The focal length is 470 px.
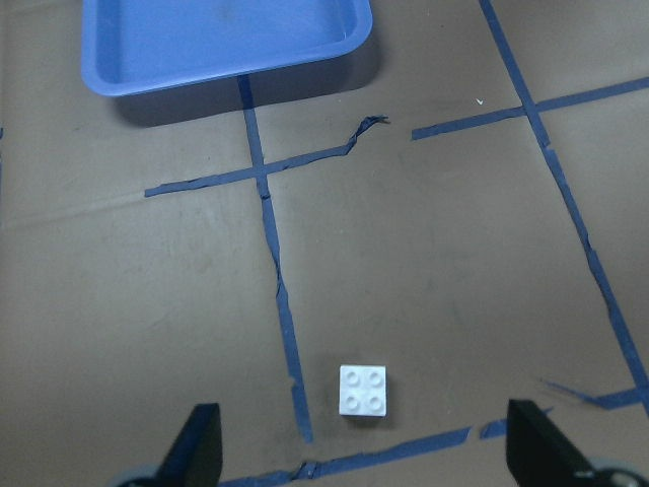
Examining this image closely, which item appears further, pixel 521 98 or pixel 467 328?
pixel 521 98

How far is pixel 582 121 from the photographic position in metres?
0.393

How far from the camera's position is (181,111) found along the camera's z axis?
0.421m

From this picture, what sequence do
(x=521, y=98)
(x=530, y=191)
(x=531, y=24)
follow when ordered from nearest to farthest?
1. (x=530, y=191)
2. (x=521, y=98)
3. (x=531, y=24)

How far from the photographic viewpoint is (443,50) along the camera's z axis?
43.2cm

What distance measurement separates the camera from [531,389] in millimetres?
317

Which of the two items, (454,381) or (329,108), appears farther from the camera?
(329,108)

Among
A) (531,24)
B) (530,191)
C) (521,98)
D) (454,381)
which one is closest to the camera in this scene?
(454,381)

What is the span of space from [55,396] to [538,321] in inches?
13.74

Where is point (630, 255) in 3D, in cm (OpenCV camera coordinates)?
(22.4, 1.1, 34.9)

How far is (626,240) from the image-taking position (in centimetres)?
35.3

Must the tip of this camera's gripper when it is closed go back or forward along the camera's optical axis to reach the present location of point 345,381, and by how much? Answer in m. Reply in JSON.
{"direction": "forward", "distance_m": 0.145}

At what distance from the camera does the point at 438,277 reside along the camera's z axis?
1.149ft

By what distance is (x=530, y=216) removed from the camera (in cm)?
36.4

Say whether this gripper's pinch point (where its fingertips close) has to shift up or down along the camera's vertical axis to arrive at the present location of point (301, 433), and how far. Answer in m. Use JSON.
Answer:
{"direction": "down", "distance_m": 0.070}

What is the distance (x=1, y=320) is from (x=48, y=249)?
0.063m

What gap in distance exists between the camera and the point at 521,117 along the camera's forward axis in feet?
1.308

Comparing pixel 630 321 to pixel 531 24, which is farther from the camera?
pixel 531 24

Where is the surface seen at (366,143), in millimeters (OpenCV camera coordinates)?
(31, -82, 398)

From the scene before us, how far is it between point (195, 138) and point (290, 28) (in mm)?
145

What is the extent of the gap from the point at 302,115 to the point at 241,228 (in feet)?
0.385

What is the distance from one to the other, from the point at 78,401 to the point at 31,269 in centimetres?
11.6

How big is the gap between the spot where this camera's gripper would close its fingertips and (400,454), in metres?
0.170

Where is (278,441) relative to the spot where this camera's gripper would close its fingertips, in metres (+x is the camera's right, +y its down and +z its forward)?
(-0.046, 0.075, 0.153)

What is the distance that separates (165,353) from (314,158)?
7.57 inches

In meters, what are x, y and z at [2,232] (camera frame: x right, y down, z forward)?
(-0.271, -0.006, 0.386)

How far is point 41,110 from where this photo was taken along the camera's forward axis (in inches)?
17.02
